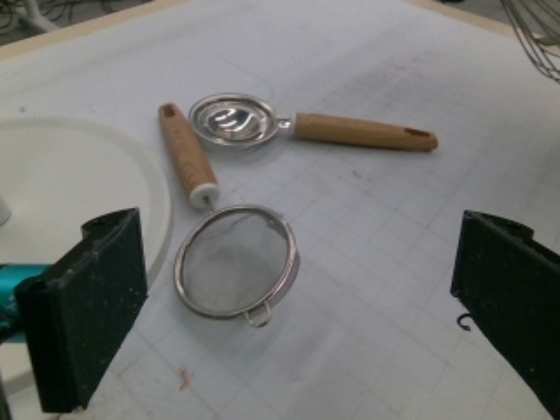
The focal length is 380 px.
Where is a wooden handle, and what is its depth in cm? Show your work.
Position in the image: (319, 126)
Endpoints: (296, 125), (435, 140)
Size in pixels = sqrt((435 - 296)^2 + (140 - 125)^2) = 140 px
True size ≈ 11.5 cm
Distance = focal length * true size / size in pixels = 380 * 11.5 / 140 = 31.2 cm
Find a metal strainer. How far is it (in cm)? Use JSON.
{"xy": [237, 266], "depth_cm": 22.8}
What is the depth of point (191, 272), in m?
0.222
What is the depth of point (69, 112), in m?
0.319
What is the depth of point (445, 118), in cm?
35.7
